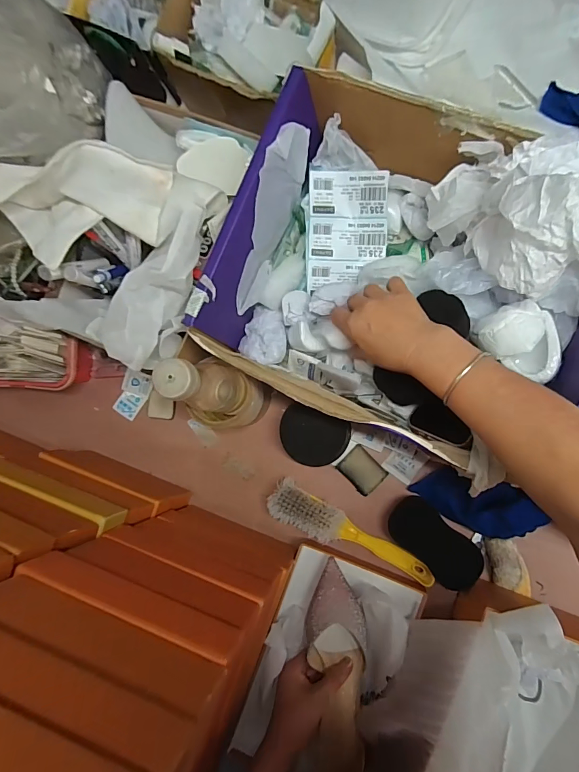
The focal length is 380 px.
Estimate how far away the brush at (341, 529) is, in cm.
50.8
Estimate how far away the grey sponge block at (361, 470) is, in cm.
52.5
